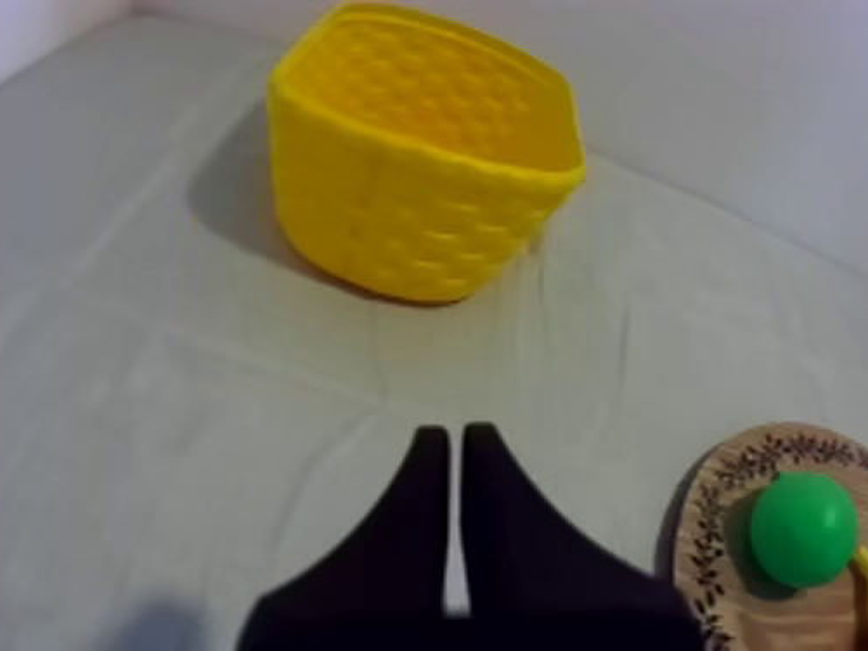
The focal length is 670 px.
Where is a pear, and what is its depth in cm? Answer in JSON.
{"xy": [804, 530], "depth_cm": 31.9}
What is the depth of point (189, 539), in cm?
28.0
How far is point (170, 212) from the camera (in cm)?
43.6
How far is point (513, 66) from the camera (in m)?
0.507
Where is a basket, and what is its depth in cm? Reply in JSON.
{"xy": [420, 154], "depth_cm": 33.5}
